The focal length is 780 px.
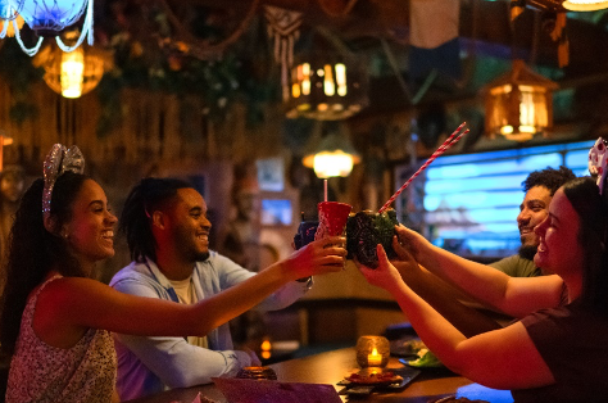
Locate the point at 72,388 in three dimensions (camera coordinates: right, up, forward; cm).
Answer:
(-69, -56, 233)

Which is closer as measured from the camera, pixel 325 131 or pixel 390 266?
pixel 390 266

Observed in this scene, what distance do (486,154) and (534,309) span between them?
5.06 m

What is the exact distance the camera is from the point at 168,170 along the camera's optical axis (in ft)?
28.7

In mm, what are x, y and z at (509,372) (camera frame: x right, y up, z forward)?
(539, -448, 2047)

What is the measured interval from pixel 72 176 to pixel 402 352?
1.79 meters

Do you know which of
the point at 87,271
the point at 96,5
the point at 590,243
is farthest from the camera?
the point at 96,5

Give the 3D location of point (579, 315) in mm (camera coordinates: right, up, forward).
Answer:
(712, -294, 2027)

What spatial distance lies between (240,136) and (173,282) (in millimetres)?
5736

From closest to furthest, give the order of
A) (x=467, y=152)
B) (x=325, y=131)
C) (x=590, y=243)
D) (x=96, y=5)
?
(x=590, y=243), (x=96, y=5), (x=467, y=152), (x=325, y=131)

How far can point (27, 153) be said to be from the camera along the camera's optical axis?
25.1 feet

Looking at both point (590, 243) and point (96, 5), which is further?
point (96, 5)

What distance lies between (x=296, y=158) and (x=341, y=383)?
22.3 ft

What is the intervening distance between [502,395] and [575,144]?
4840 mm

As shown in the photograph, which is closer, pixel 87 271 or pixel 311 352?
pixel 87 271

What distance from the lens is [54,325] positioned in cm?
231

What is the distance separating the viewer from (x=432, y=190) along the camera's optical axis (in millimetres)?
8554

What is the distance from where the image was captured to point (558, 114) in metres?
7.19

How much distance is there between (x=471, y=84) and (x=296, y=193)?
102 inches

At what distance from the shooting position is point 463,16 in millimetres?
5725

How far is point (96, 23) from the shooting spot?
6.90 m

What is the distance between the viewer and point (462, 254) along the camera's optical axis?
804 cm

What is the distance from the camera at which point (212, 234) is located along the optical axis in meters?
8.21
